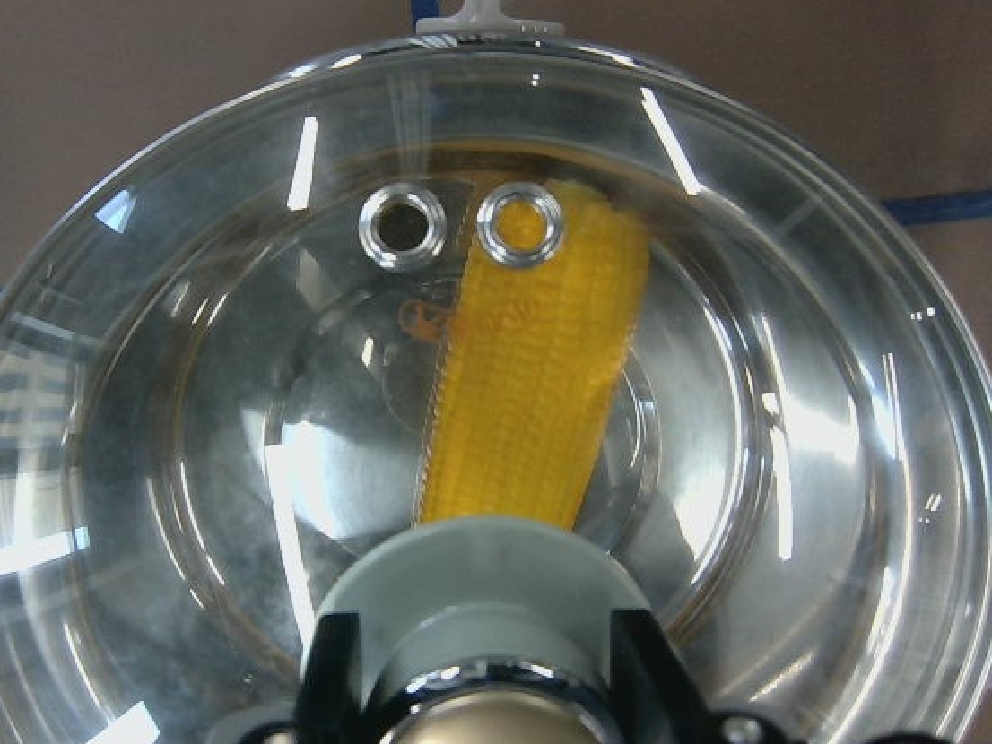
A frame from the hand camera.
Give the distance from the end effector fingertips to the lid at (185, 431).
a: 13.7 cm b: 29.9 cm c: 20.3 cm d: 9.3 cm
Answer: a
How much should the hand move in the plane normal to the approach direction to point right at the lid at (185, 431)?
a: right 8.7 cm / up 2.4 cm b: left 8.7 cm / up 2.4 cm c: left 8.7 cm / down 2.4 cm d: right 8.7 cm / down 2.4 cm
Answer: b
